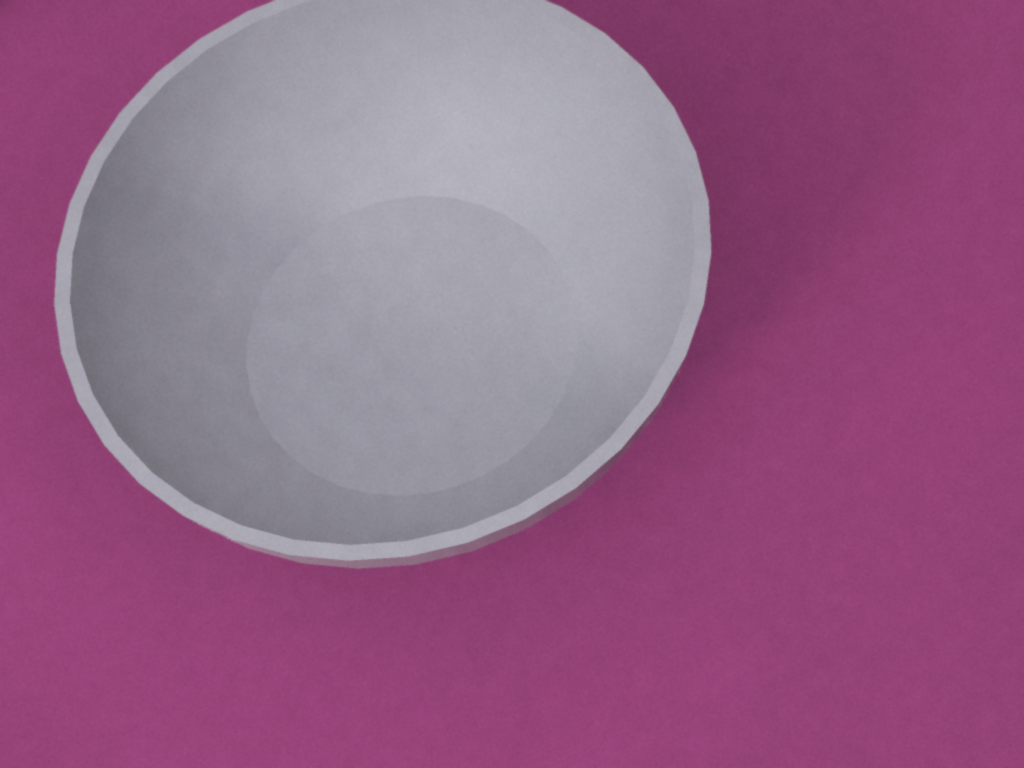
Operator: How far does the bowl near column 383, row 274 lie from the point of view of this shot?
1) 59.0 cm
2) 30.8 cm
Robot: 1)
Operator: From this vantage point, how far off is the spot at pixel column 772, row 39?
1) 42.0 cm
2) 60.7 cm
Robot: 2)
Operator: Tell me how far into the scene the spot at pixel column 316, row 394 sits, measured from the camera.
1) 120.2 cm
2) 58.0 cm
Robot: 2)
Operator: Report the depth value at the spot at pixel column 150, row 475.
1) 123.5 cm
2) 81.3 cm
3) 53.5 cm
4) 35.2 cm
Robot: 3)
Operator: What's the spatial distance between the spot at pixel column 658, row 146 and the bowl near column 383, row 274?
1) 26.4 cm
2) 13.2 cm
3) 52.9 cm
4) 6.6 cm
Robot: 4)
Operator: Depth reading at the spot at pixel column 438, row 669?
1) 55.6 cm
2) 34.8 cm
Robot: 1)
